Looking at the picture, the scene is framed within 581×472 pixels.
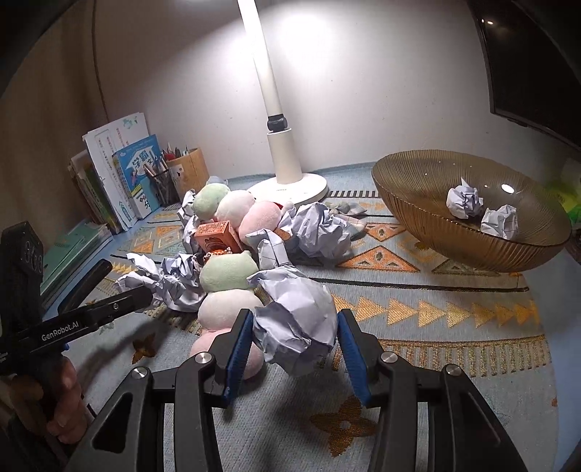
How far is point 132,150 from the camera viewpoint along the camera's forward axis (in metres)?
0.423

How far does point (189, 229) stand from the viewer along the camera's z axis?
26.0 cm

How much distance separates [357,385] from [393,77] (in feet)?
1.443

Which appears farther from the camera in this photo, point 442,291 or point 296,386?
point 442,291

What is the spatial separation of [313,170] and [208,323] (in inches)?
15.02

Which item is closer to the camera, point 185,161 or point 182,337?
point 182,337

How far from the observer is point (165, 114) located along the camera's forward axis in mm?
444

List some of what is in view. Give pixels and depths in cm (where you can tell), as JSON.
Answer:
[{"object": "orange box", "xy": [216, 233], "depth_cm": 21.6}, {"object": "amber glass bowl", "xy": [410, 181]}]

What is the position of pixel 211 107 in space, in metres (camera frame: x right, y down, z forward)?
(-0.188, -0.345, 0.407)

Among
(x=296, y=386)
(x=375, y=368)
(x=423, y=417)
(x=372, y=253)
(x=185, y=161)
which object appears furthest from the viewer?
(x=185, y=161)

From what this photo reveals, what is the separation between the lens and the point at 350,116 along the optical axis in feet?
1.134

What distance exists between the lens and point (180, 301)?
0.630ft

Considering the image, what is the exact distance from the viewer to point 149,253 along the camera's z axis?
336 mm

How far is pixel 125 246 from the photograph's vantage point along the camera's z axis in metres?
0.390

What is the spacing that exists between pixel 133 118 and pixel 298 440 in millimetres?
750

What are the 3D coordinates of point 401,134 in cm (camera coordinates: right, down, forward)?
(20.0, -22.7, 33.3)

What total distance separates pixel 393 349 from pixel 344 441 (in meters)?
0.074

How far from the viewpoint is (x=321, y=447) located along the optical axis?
97 millimetres
